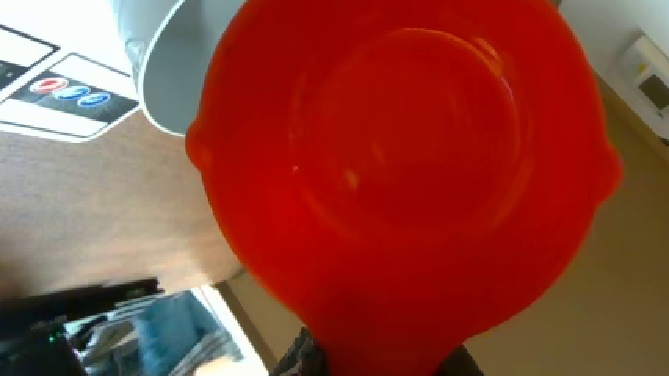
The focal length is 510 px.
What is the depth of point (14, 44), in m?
0.20
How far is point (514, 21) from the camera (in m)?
0.08
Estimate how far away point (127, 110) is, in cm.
28.7
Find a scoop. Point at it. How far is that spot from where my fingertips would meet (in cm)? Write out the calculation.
Where the fingertips would meet: pixel (384, 350), depth ≈ 9.5 cm
Scoop: pixel (405, 155), depth ≈ 8.0 cm
Forward = object depth - fingertip depth = 8.0 - 9.5 = -1.5 cm
Right of the fingertips ≈ 0.3 cm
Down from the fingertips ≈ -3.6 cm
Distance = √(forward² + right² + down²) = √((-1.5)² + 0.3² + (-3.6)²) = 3.9 cm
